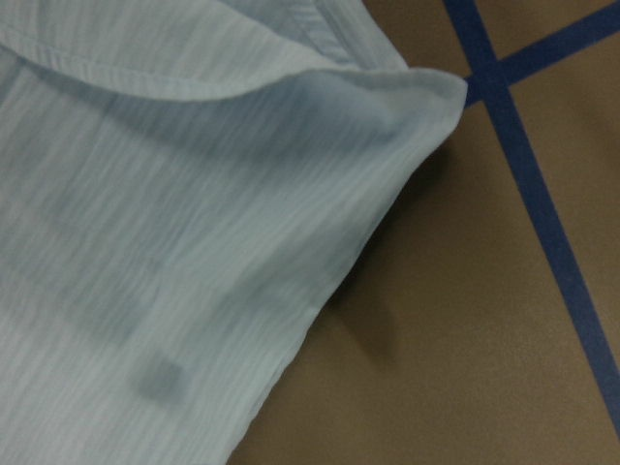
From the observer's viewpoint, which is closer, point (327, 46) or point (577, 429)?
point (327, 46)

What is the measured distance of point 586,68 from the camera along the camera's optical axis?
163 mm

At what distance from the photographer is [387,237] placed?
17.7 cm

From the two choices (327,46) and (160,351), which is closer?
(327,46)

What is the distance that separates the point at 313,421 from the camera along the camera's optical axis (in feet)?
0.632

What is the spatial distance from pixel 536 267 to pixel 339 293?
79 millimetres

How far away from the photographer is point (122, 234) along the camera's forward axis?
0.589ft

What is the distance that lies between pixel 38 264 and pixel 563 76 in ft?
0.710

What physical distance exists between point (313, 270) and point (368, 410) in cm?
6.7

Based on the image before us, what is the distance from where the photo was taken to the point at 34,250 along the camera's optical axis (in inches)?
7.12

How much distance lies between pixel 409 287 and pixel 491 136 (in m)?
0.066

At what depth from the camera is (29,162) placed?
0.574 ft

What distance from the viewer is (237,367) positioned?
187 mm

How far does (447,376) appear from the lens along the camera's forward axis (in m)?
0.188

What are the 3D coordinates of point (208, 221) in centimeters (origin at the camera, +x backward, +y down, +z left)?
(-17.8, -0.4, 4.1)

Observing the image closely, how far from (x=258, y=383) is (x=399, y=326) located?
6.3 cm

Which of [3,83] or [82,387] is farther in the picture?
[82,387]

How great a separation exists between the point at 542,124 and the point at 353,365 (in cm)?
12.0

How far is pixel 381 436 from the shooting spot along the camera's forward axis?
19.3 centimetres

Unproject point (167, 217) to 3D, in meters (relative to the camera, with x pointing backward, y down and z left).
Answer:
(-0.178, -0.005, 0.057)

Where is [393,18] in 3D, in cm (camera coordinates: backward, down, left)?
(-16.2, -7.7, -3.0)
